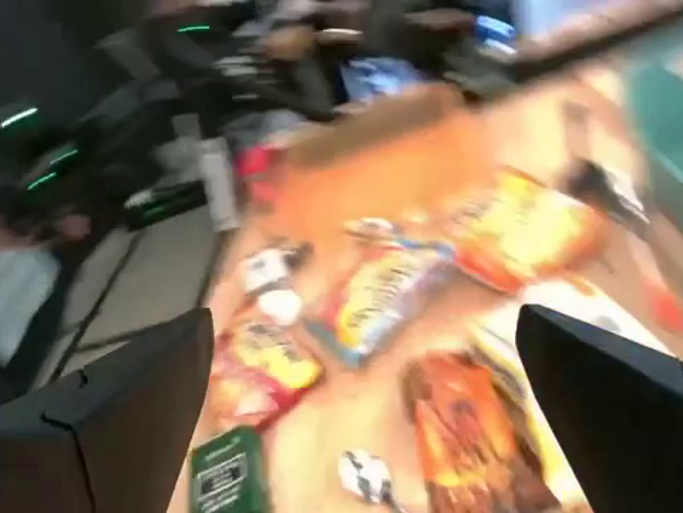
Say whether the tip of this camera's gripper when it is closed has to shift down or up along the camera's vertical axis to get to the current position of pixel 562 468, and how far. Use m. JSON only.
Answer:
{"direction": "down", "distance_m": 0.106}

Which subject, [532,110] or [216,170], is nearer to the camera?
[532,110]

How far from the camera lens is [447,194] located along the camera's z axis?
0.562 meters

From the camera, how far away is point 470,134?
0.641 m

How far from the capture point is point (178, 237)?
2.827 m

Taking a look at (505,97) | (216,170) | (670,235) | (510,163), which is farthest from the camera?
(216,170)

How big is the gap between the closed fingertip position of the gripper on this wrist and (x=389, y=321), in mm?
307

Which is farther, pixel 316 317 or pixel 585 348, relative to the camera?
pixel 316 317

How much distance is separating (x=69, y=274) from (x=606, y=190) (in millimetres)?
2983

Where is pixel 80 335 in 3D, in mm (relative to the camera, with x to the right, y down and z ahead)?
(-1389, 420, 2428)

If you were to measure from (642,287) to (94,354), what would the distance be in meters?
2.411

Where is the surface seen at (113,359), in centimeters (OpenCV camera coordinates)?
(-3.8, 1.7, 7.7)

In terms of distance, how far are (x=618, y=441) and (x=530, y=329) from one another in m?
0.035

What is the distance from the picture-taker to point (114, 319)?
2.405 meters

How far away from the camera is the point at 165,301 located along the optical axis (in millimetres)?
2322

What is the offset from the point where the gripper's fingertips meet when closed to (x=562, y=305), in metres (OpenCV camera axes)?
(0.151, 0.018, 0.227)

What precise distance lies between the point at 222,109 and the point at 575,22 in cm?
58.0

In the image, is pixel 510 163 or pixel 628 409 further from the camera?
pixel 510 163

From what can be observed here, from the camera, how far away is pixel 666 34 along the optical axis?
24.51 inches

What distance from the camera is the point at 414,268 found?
1.375ft

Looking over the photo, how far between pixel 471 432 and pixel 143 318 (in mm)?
2255

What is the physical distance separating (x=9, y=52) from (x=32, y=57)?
0.438 feet

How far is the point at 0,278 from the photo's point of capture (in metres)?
2.253

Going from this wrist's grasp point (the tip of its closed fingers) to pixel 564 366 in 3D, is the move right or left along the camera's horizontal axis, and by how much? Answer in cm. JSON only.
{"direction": "right", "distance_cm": 3.8}

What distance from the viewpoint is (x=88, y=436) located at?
6.1cm

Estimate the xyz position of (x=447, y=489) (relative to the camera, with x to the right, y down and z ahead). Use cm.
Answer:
(7.1, 15.7, 31.5)

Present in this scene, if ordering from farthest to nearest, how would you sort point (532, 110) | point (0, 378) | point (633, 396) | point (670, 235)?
point (0, 378)
point (532, 110)
point (670, 235)
point (633, 396)
